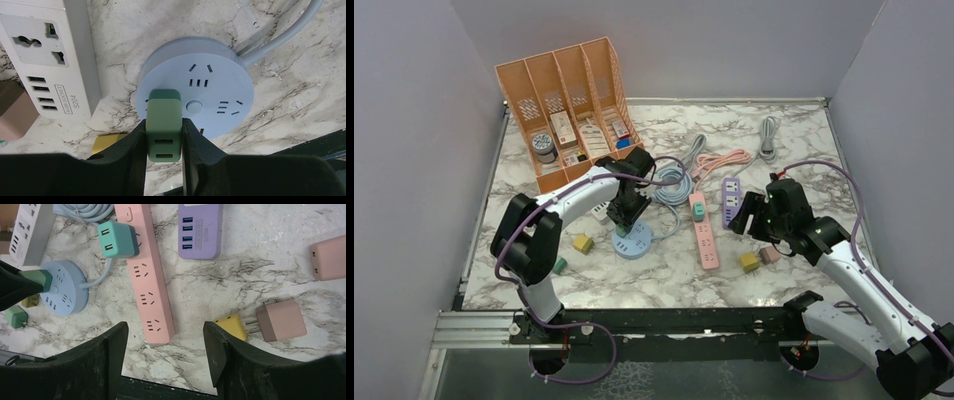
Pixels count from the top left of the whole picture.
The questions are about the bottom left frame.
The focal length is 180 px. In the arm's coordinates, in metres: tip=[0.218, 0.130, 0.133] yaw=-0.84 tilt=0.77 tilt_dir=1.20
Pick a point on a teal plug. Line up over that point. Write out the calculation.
Teal plug: pixel (117, 238)
Going straight down, the gripper lands at: (202, 299)
Error right in the picture ≈ -0.087 m
Error up in the picture ≈ 0.080 m
Picture right, in the arm's axes = (cos(yaw), sin(yaw)) = (cos(-0.84), sin(-0.84)) = (0.667, -0.745)
Picture up, in the arm's axes = (-sin(yaw), cos(yaw)) = (0.745, 0.667)
Move = error right × picture right + error up × picture up = -0.087 × (0.667, -0.745) + 0.080 × (0.745, 0.667) = (0.002, 0.118) m
New position = tip + move = (0.218, 0.130) + (0.002, 0.118) = (0.220, 0.248) m
Length of the move = √(0.002² + 0.118²) = 0.118 m
Lined up before the move (within 0.02 m)? 0.118 ≥ 0.02, so no
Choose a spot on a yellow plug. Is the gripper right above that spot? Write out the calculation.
Yellow plug: pixel (232, 326)
Going straight down, the gripper lands at: (202, 299)
Error right in the picture ≈ 0.046 m
Error up in the picture ≈ -0.028 m
Picture right, in the arm's axes = (cos(yaw), sin(yaw)) = (cos(-0.84), sin(-0.84)) = (0.667, -0.745)
Picture up, in the arm's axes = (-sin(yaw), cos(yaw)) = (0.745, 0.667)
Move = error right × picture right + error up × picture up = 0.046 × (0.667, -0.745) + (-0.028) × (0.745, 0.667) = (0.010, -0.053) m
New position = tip + move = (0.218, 0.130) + (0.010, -0.053) = (0.228, 0.077) m
Length of the move = √(0.010² + (-0.053)²) = 0.054 m
Lined up (within 0.02 m)? 0.054 ≥ 0.02, so no
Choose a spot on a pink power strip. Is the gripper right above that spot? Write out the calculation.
Pink power strip: pixel (147, 277)
Going straight down, the gripper lands at: (202, 299)
Error right in the picture ≈ -0.075 m
Error up in the picture ≈ 0.032 m
Picture right, in the arm's axes = (cos(yaw), sin(yaw)) = (cos(-0.84), sin(-0.84)) = (0.667, -0.745)
Picture up, in the arm's axes = (-sin(yaw), cos(yaw)) = (0.745, 0.667)
Move = error right × picture right + error up × picture up = -0.075 × (0.667, -0.745) + 0.032 × (0.745, 0.667) = (-0.026, 0.077) m
New position = tip + move = (0.218, 0.130) + (-0.026, 0.077) = (0.192, 0.207) m
Length of the move = √((-0.026)² + 0.077²) = 0.081 m
Lined up (within 0.02 m)? 0.081 ≥ 0.02, so no
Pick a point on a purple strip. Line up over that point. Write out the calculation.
Purple strip: pixel (200, 228)
Going straight down, the gripper lands at: (202, 299)
Error right in the picture ≈ 0.003 m
Error up in the picture ≈ 0.092 m
Picture right, in the arm's axes = (cos(yaw), sin(yaw)) = (cos(-0.84), sin(-0.84)) = (0.667, -0.745)
Picture up, in the arm's axes = (-sin(yaw), cos(yaw)) = (0.745, 0.667)
Move = error right × picture right + error up × picture up = 0.003 × (0.667, -0.745) + 0.092 × (0.745, 0.667) = (0.071, 0.059) m
New position = tip + move = (0.218, 0.130) + (0.071, 0.059) = (0.289, 0.189) m
Length of the move = √(0.071² + 0.059²) = 0.092 m
Lined up before the move (within 0.02 m)? 0.092 ≥ 0.02, so no
